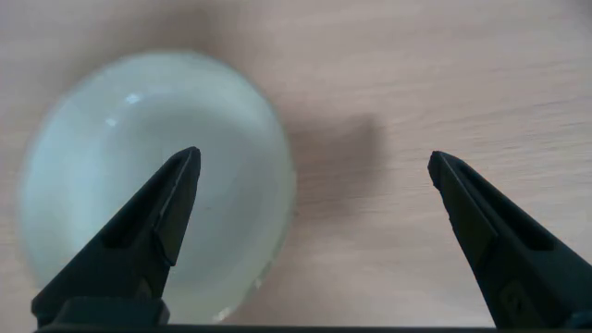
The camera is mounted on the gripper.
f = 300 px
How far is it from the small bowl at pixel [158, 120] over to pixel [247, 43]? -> 7.7 cm
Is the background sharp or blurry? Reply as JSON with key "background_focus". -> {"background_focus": "blurry"}
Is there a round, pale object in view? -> Yes, on the left.
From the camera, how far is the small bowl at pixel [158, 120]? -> 19.1 cm
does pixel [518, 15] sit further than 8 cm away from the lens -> Yes
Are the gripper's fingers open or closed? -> The gripper's fingers are open.
